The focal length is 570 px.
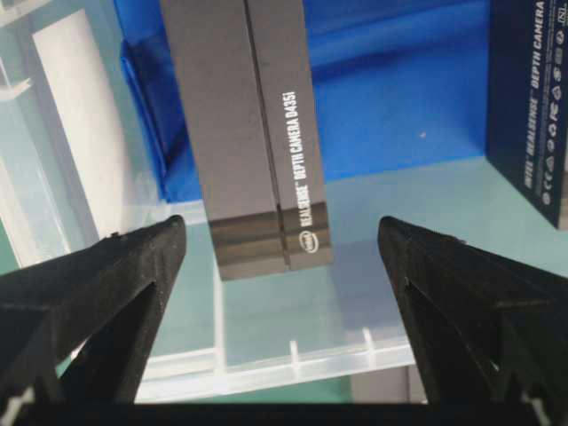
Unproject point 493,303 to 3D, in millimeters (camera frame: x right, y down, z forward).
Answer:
(36, 16, 94)

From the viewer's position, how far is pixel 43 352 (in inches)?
3.56

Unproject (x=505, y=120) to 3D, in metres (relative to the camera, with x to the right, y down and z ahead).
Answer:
(0.124, -0.047, 0.303)

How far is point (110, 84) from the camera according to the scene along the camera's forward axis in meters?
0.26

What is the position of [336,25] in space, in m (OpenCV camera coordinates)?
(0.032, -0.097, 0.298)

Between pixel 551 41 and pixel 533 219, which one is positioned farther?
pixel 533 219

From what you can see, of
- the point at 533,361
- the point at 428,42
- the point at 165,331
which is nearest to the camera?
the point at 533,361

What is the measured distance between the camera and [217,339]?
0.805 feet

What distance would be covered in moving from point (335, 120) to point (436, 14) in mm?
77

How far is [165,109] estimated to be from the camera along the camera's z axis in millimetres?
307

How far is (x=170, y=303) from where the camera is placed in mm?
272

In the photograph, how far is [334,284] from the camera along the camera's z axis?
0.887ft

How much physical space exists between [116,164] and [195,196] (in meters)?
0.09

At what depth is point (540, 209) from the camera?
0.905 feet

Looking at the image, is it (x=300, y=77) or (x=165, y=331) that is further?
(x=165, y=331)

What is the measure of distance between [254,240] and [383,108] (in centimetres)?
12.2

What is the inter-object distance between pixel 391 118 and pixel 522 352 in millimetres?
251

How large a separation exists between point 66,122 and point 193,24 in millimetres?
59

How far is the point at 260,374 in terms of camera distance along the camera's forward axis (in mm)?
229

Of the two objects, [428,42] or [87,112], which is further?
[428,42]

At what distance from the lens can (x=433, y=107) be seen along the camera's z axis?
1.065ft

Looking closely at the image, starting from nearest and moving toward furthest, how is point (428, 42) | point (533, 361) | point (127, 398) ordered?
point (533, 361) → point (127, 398) → point (428, 42)

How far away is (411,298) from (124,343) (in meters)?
0.07
